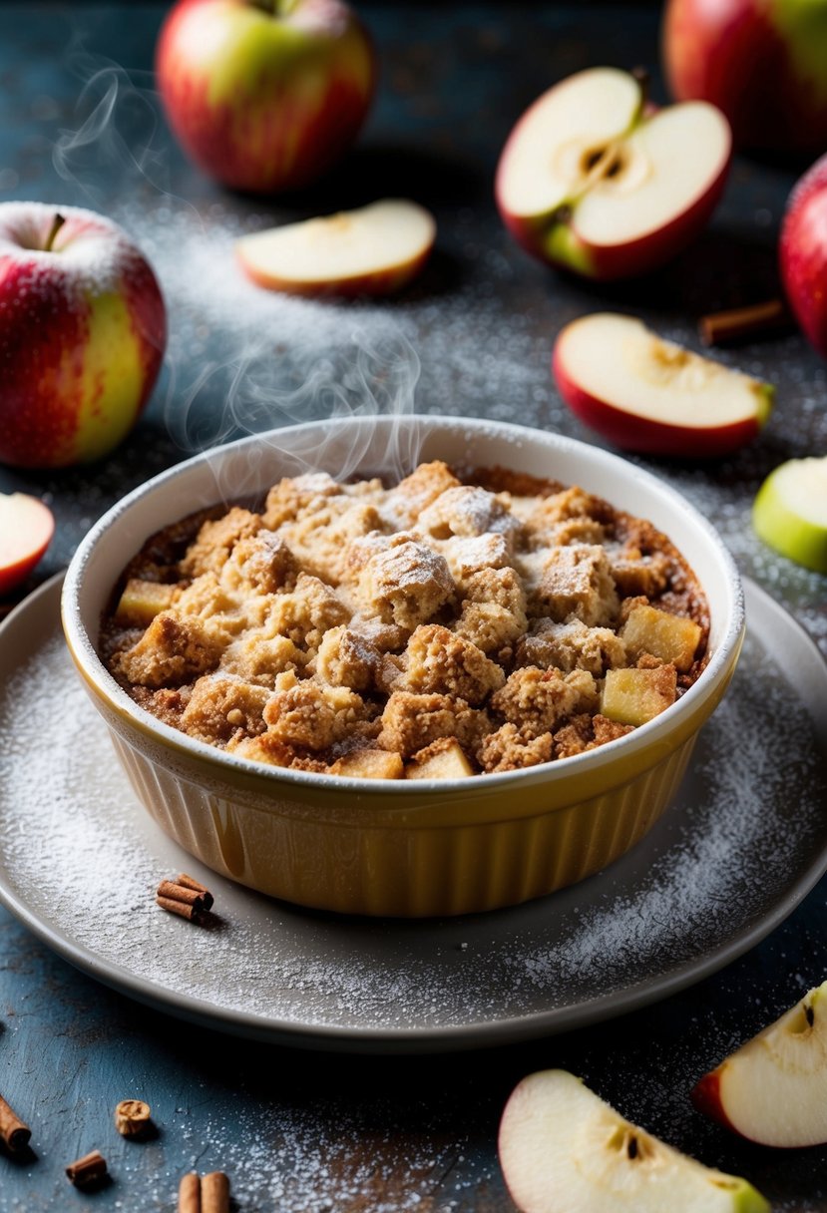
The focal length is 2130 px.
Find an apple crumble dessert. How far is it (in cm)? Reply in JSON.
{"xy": [406, 622], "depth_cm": 52.6}
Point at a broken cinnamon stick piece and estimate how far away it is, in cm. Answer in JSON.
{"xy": [743, 323], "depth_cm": 72.3}
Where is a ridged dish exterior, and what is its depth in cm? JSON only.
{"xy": [403, 815], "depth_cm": 48.8}
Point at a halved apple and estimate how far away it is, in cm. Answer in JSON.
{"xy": [612, 175], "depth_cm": 73.4}
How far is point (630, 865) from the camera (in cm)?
52.6
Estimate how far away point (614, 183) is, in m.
0.729
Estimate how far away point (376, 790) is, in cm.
48.5
